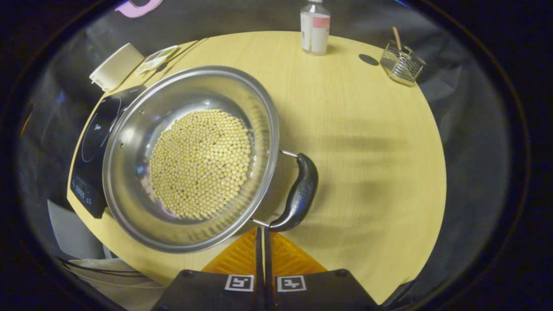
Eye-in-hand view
[request] Has point (168, 129) got more than 0.13 metres of space between it and the camera?
[reply] yes
[request] Between point (381, 84) and point (190, 95), which is nearer the lens?
[reply] point (190, 95)
[request] What is the Euclidean distance between point (168, 129) and point (177, 52) (meters)?
[reply] 0.431 metres
[request] What's the depth of point (186, 159) in this frame (meters)?
[reply] 0.223 metres
